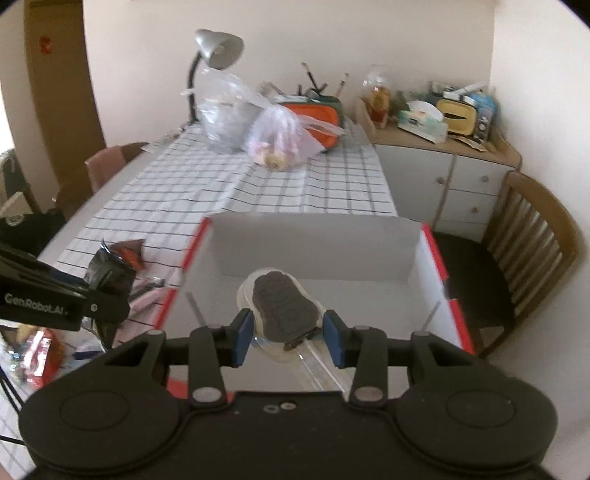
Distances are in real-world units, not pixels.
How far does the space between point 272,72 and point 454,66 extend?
75.8cm

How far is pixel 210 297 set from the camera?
34.4cm

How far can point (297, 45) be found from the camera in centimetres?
83.8

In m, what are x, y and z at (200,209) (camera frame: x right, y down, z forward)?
(-0.183, -0.088, 0.538)

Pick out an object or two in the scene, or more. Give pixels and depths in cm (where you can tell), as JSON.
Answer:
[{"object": "lamp", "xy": [216, 48], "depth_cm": 62.7}, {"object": "wooden chair", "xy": [535, 240]}, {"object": "clear wrapper", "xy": [284, 308]}, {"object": "red box", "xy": [430, 240], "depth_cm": 28.7}]

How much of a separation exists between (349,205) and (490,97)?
3.048ft

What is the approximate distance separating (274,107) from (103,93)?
104.8cm

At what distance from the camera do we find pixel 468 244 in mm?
910

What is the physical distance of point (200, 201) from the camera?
560 millimetres

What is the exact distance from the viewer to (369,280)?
378mm

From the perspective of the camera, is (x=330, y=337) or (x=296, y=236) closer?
(x=330, y=337)

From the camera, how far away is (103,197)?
2.033 ft

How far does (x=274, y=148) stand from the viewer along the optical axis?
0.623 m

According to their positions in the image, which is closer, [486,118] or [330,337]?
[330,337]

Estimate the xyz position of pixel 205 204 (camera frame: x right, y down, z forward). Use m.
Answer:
(-0.178, -0.100, 0.550)

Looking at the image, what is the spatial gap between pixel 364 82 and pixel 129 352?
44.47 inches

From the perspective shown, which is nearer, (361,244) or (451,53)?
(361,244)

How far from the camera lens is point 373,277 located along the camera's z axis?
37.5 centimetres
